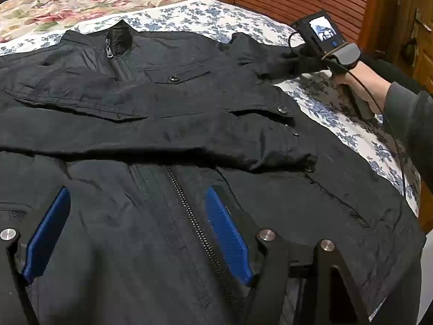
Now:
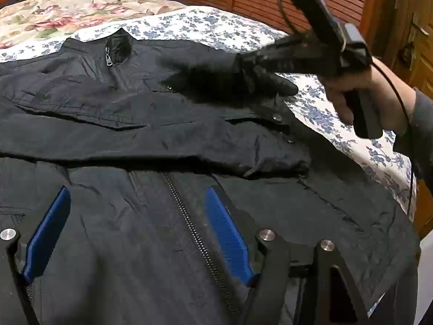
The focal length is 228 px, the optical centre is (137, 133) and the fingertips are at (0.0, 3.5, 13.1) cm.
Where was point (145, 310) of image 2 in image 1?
[147, 310]
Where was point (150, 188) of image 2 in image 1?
[152, 182]
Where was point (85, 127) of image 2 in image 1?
[84, 119]
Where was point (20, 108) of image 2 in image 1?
[18, 101]
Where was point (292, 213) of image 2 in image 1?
[298, 208]
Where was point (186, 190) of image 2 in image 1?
[189, 184]
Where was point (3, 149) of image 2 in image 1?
[0, 142]
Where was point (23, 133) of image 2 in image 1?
[21, 126]
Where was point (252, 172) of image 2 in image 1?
[257, 165]
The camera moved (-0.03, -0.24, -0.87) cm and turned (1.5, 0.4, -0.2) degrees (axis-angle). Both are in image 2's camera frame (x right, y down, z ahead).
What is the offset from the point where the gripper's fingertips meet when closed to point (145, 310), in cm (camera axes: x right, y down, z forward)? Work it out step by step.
Match in image 1: (147, 310)
Lens distortion: too large to triangulate
Depth by eye ~ 12.4 cm
Right of the camera ~ 0.6 cm
Down from the camera ~ 12.3 cm
From the fingertips = (right, down, depth) - fingertips = (0.6, 12.3, 12.4) - (0.0, 3.5, 13.1) = (0.6, 8.8, -0.7) cm
Between the fingers? no
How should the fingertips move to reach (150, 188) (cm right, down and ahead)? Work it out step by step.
Match in image 1: (152, 182)
Lens distortion: small
Without the rotation = (152, 182) rotated by (-1.5, -0.4, 0.2) degrees = (150, 188)
Disparity in x = 150 - 150 = 0 px, too small to triangulate
Depth by eye ~ 21.2 cm
Right of the camera = (x - centre x) * depth / focal length = (150 - 137) * 21.2 / 228 = 1.2 cm
Down from the camera = (y - centre y) * depth / focal length = (188 - 133) * 21.2 / 228 = 5.1 cm
From the fingertips = (right, down, depth) - fingertips = (1.2, 5.1, 21.2) - (0.0, 3.5, 13.1) = (1.2, 1.6, 8.1) cm
Between the fingers? no
